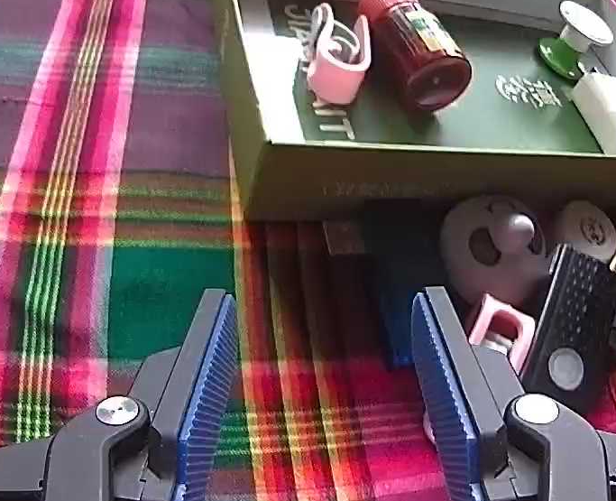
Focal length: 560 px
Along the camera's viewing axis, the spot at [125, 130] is 18 centimetres out.
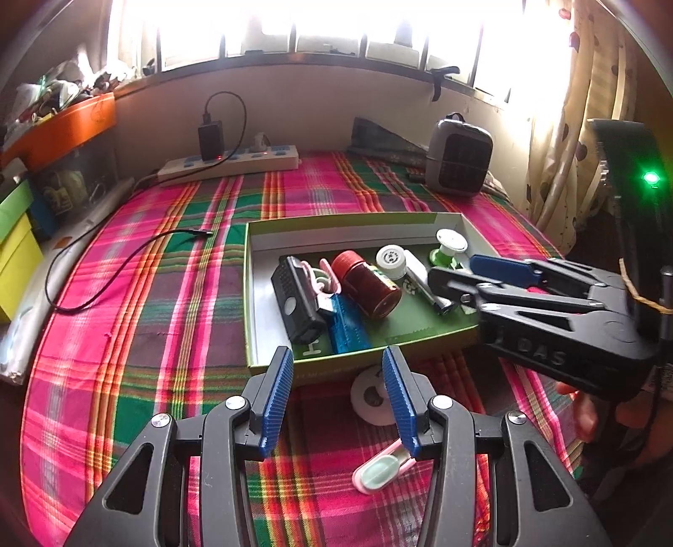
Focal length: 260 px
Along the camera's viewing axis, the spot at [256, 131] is 44 centimetres out.
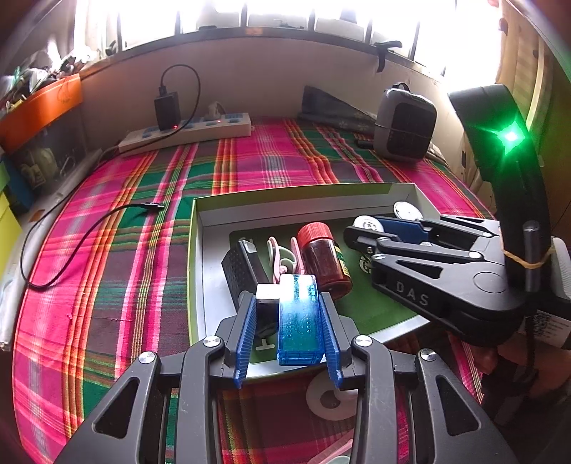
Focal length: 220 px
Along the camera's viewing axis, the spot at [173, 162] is 29 centimetres out.
